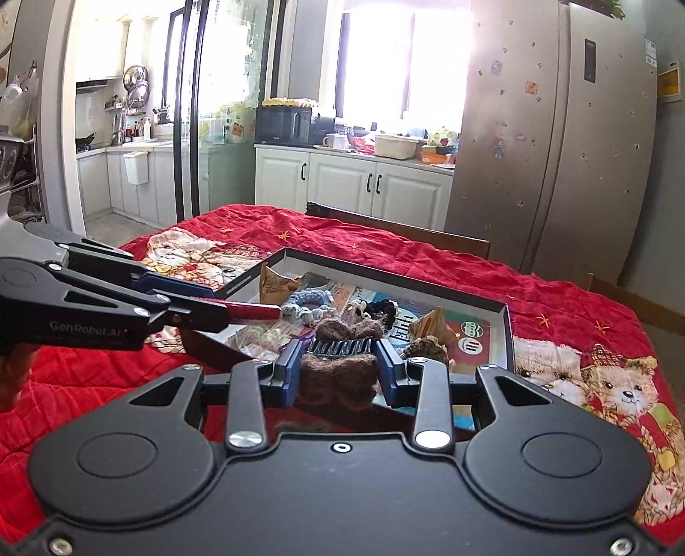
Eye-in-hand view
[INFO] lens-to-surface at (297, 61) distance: 2.1 m
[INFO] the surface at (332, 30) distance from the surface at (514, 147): 1.7 m
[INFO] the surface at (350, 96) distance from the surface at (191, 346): 2.3 m
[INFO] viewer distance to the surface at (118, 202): 2.9 m
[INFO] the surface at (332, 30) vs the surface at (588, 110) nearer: the surface at (588, 110)
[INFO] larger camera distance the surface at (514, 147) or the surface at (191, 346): the surface at (514, 147)
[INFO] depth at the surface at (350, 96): 2.2 m
